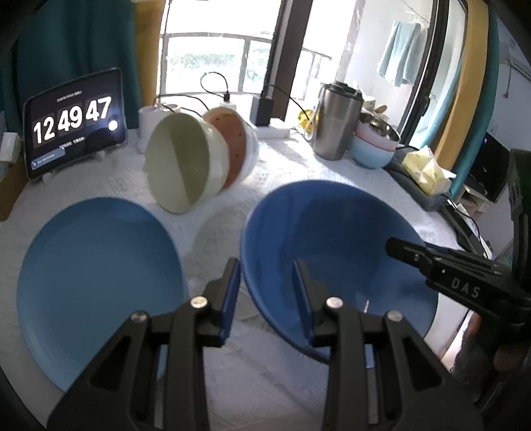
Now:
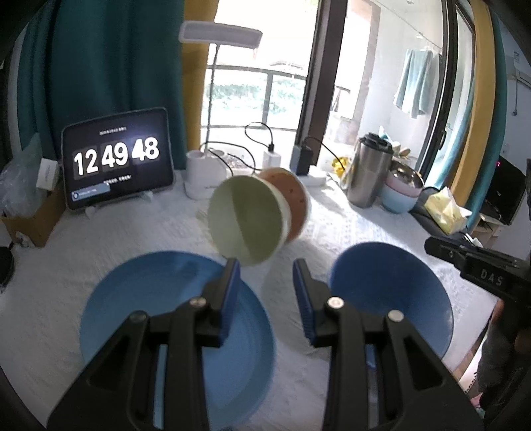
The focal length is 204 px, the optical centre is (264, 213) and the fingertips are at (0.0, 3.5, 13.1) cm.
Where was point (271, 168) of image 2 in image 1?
[216, 110]
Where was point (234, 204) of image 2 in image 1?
[175, 149]
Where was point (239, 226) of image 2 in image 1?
[181, 175]
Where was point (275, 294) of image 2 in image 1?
[210, 245]
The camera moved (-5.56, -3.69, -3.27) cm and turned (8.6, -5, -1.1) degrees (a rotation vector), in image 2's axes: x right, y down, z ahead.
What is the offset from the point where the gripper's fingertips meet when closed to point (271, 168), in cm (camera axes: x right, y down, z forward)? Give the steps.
In image 1: (216, 110)
Lens distortion: too large to triangulate
Depth by eye ≈ 30.5 cm
Right of the camera ≈ 1.1 cm
Down from the camera ≈ -7.0 cm
From the fingertips = (right, down, depth) - fingertips = (1.1, -7.0, 30.5) - (0.0, 3.5, 13.1) = (1.1, -10.5, 17.4) cm
Would the fingertips close on that exact spot? no
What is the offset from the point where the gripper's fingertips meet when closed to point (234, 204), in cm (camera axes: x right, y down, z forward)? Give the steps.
In image 1: (175, 149)
Lens distortion: too large to triangulate
Depth by eye ≈ 30.7 cm
Right of the camera = (x - centre x) * depth / focal length = (234 - 264) * 30.7 / 204 = -4.5 cm
Down from the camera = (y - centre y) * depth / focal length = (204 - 213) * 30.7 / 204 = -1.4 cm
From the fingertips = (right, down, depth) - fingertips = (-4.5, -1.4, 30.7) - (0.0, 3.5, 13.1) = (-4.5, -4.9, 17.6) cm
Would the fingertips close on that exact spot? no
